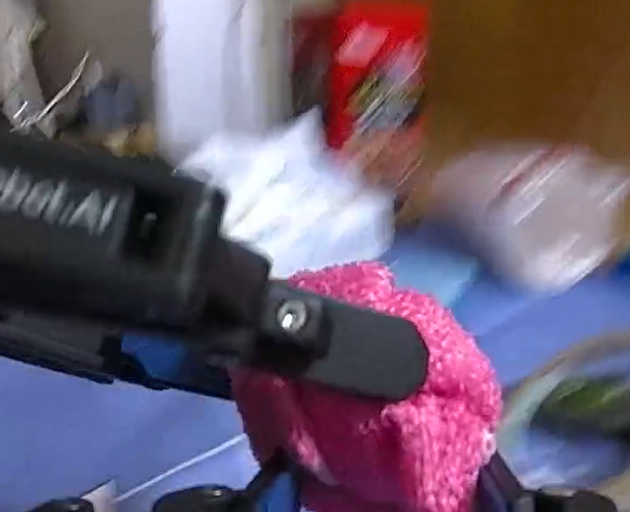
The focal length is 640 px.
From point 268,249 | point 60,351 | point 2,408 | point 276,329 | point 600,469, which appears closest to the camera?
point 276,329

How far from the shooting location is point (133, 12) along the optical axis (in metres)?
0.769

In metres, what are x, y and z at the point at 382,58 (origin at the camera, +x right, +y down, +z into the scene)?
(0.051, -0.157, 0.497)

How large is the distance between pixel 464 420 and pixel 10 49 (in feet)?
2.710

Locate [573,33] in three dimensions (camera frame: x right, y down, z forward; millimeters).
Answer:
(220, -199, 513)

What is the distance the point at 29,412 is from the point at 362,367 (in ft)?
0.815

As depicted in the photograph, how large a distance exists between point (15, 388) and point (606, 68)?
505 millimetres

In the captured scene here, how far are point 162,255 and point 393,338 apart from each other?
5.6 centimetres

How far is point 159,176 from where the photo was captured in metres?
0.087

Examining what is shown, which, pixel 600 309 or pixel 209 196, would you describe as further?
pixel 600 309

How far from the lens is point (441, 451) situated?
12.6 cm

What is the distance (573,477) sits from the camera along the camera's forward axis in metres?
0.237

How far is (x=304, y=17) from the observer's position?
50.7 centimetres

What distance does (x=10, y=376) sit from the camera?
1.117 feet

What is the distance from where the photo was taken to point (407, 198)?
0.552m

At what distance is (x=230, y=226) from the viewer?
0.389 m

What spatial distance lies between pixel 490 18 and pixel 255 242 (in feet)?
1.146

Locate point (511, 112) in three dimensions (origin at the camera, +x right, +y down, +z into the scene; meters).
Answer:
(0.183, -0.138, 0.584)

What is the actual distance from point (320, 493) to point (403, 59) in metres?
0.433

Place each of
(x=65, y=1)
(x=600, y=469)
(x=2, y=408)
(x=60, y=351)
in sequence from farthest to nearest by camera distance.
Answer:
1. (x=65, y=1)
2. (x=2, y=408)
3. (x=600, y=469)
4. (x=60, y=351)

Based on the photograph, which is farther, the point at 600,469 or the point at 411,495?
the point at 600,469

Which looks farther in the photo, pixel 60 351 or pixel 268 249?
pixel 268 249

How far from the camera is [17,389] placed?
0.327 meters
